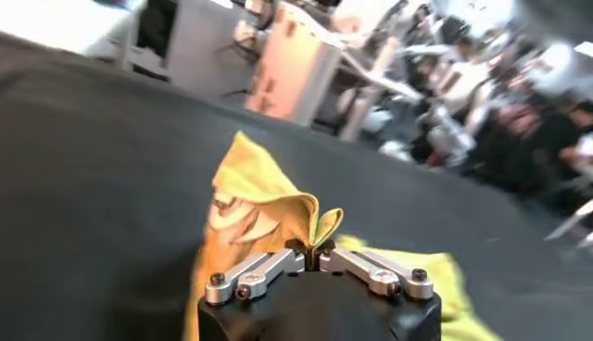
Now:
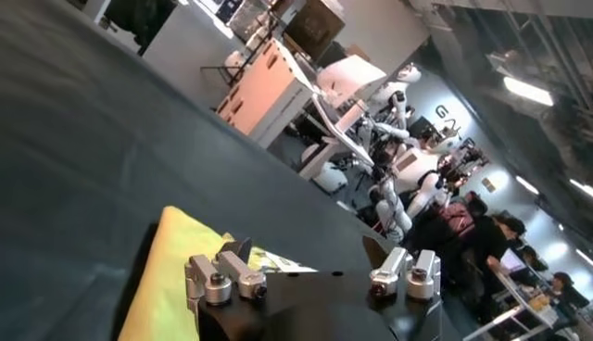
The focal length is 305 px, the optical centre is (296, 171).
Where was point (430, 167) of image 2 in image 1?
[479, 79]
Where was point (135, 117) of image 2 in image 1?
hidden
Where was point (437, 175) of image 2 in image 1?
[489, 85]
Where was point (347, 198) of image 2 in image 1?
[395, 132]
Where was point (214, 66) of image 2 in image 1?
[226, 45]
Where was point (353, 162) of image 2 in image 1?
[393, 98]
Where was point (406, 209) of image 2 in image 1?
[462, 131]
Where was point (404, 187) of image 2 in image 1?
[455, 108]
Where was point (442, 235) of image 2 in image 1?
[505, 142]
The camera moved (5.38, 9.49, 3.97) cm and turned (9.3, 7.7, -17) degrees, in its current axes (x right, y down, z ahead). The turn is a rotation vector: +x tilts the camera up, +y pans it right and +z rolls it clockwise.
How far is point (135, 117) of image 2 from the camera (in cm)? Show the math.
In image 1: hidden, so can't triangulate
Depth by eye ≈ 43.8 cm
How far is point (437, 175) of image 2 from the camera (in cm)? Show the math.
In image 1: (489, 85)
Lens distortion: small
With the camera's turn undone = (489, 85) rotated by (-9.3, -7.7, 17) degrees = (442, 189)
Disparity in y = 189 − 175 = 14 px
Pixels from centre = 189 − 171 = 18 px
Depth = (focal length × move down − pixels from centre × move ahead) ÷ disparity = (305 × 9.49 − 18 × 3.97) ÷ 14 = (2894.45 − 71.46) ÷ 14 = 2822.99 ÷ 14 = 201.6 cm
